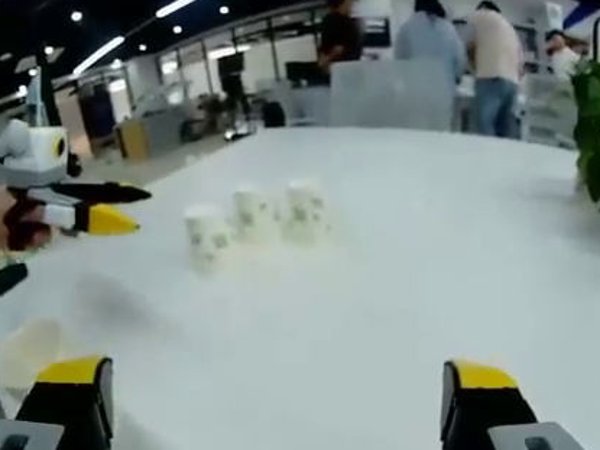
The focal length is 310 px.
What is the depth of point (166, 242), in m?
0.49
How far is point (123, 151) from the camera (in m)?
5.06
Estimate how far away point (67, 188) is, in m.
0.31
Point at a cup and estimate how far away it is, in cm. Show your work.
Position in the image: (211, 242)
Opposite edges: (205, 205), (216, 268)
Apparent size = sqrt((216 - 205)^2 + (268 - 205)^2) = 64 px
Actual size: about 8.0 cm
Distance = focal length * actual size / apparent size = 310 * 8.0 / 64 = 38.8 cm
